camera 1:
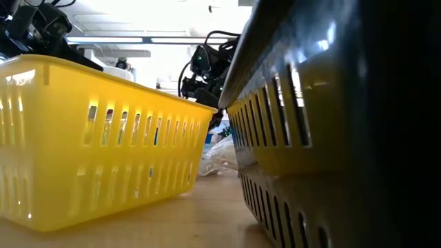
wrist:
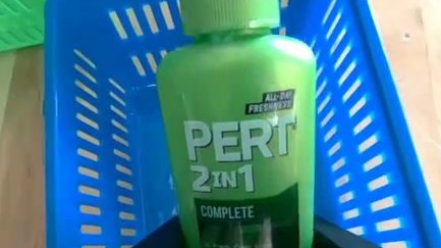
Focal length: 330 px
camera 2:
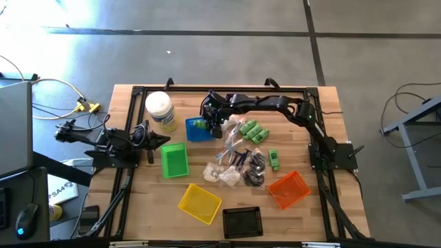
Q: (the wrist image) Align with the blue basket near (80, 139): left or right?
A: left
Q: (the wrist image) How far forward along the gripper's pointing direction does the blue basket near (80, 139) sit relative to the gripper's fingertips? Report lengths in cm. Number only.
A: 2.3
